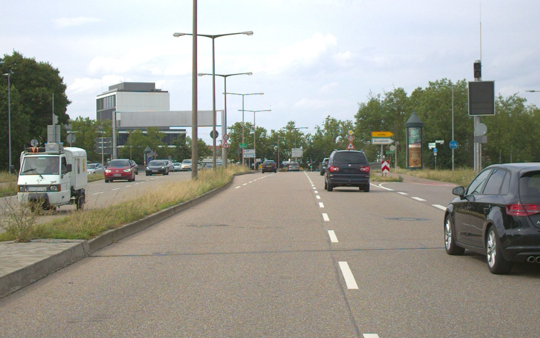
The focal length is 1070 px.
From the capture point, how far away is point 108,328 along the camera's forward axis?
361 inches

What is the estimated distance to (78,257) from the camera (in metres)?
14.0

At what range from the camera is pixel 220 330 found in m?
9.14

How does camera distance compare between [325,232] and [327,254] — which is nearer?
[327,254]

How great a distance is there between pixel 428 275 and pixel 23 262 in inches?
197

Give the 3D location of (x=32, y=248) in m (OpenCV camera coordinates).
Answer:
(-3.12, 1.04, 14.01)

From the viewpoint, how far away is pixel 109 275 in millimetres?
12908

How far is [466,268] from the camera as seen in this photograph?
1438 cm

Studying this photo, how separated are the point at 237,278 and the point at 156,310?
109 inches

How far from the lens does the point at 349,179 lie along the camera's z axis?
43.0 metres

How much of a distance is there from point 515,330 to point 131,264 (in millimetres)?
6436

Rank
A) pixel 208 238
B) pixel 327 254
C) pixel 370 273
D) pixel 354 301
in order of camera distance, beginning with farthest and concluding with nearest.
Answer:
pixel 208 238 > pixel 327 254 > pixel 370 273 > pixel 354 301

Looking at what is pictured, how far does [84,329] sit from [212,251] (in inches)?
279

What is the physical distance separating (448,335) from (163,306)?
2.92m

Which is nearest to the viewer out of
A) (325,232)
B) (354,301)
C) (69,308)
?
(69,308)

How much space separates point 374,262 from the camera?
14961mm

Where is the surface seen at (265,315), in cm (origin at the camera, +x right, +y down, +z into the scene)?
(-5, 137, 1007)

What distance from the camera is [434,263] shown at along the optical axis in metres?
15.0

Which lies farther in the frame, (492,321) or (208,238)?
(208,238)

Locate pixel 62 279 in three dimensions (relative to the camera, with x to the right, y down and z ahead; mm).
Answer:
(-2411, 1272, 12387)

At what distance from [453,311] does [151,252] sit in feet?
21.0

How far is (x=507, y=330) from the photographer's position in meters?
9.46

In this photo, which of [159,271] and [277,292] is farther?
[159,271]
